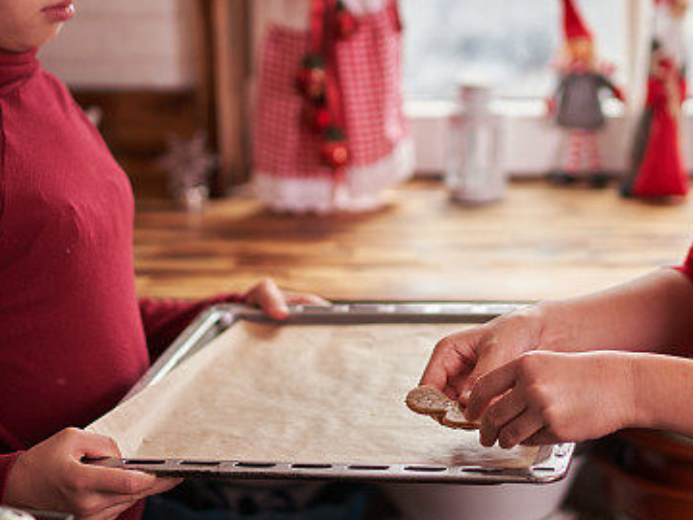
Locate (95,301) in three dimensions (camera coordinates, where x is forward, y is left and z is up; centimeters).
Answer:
(144, 25, -4)

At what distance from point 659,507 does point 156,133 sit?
118 centimetres

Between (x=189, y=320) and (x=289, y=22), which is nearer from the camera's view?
(x=189, y=320)

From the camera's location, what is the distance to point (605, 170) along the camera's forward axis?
2.86 metres

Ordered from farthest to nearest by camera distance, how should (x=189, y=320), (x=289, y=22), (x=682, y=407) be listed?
(x=289, y=22) > (x=189, y=320) > (x=682, y=407)

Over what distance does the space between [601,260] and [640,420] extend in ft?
3.99

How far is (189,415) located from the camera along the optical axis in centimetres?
139

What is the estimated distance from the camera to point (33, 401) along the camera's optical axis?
141cm

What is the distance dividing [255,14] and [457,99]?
0.44 m

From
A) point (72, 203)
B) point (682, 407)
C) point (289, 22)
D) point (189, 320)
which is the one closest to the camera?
point (682, 407)

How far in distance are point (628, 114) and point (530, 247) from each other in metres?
0.58

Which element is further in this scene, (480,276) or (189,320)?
(480,276)

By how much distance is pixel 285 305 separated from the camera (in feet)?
5.37

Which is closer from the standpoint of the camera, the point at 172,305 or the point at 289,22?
the point at 172,305

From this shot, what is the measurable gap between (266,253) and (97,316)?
3.24ft

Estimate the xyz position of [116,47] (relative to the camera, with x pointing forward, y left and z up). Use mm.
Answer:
(2762, 443, 411)

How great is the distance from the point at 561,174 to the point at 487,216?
28 cm

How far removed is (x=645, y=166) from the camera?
8.79 ft

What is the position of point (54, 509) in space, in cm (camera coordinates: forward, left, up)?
(119, 24, -20)

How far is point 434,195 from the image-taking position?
2836 millimetres

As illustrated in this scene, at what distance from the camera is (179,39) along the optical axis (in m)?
2.75

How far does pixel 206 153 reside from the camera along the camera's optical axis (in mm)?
2793

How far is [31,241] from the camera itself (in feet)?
4.49
